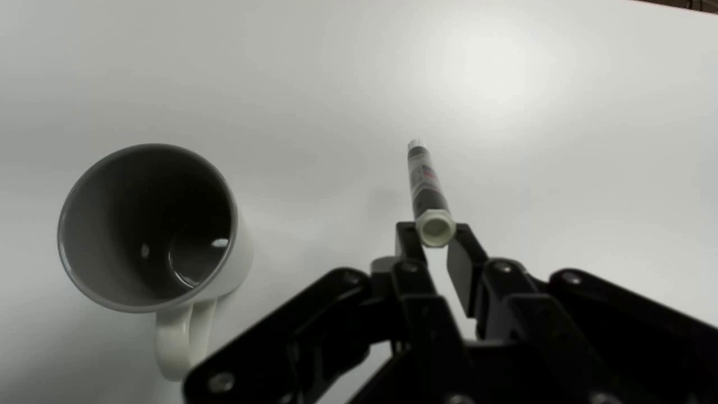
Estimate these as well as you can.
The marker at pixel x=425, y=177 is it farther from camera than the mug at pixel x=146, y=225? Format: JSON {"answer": false}
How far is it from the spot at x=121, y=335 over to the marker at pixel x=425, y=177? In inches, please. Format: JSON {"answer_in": 10.2}
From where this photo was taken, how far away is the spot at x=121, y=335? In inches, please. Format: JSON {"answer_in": 12.0}
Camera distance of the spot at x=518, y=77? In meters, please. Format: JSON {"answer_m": 0.404}
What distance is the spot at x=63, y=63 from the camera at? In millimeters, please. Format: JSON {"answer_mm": 348}
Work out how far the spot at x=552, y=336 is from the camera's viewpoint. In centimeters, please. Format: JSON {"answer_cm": 8.9}
